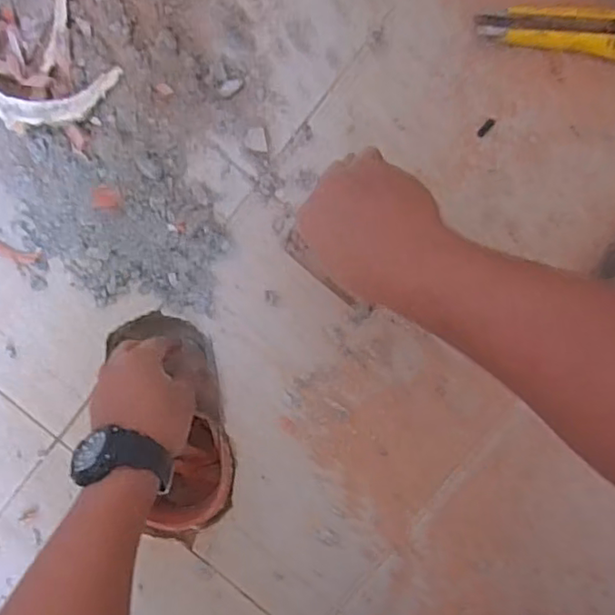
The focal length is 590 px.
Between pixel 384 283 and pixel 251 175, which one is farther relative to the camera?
pixel 251 175

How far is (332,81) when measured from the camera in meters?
0.56

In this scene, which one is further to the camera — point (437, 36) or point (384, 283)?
point (437, 36)

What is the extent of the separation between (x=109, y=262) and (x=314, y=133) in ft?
0.71

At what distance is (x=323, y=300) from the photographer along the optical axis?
542mm

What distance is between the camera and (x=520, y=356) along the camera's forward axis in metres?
0.30

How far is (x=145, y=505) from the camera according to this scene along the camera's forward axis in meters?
0.41

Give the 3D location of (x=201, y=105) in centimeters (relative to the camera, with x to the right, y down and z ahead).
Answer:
(-9.5, -17.4, 55.8)

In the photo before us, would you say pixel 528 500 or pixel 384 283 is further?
pixel 528 500

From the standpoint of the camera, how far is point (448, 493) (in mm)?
522

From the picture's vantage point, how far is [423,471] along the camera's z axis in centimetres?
52.6

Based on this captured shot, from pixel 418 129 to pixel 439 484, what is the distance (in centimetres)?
31.7

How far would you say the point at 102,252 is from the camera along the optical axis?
1.804 ft

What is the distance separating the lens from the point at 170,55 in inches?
21.96

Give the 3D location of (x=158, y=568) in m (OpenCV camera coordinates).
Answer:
(-0.141, 0.247, 0.526)

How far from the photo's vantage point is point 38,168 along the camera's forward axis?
0.56 meters

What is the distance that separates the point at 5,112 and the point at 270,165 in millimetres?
233

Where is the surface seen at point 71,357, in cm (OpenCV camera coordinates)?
(-22.1, 4.8, 54.7)

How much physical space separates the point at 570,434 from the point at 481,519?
0.889 feet

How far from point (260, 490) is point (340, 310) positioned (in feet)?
0.59

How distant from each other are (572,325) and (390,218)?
136mm
